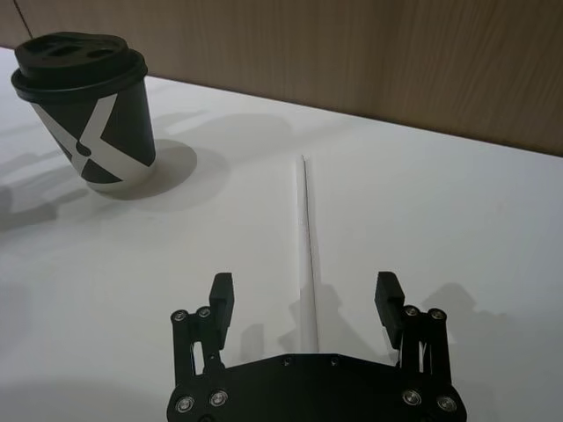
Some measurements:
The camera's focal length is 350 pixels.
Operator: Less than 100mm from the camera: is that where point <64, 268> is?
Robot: no
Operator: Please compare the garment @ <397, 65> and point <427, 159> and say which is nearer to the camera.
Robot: I can't see the garment here.
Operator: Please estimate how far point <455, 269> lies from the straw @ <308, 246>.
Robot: about 105mm
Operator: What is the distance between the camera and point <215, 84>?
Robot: about 453mm
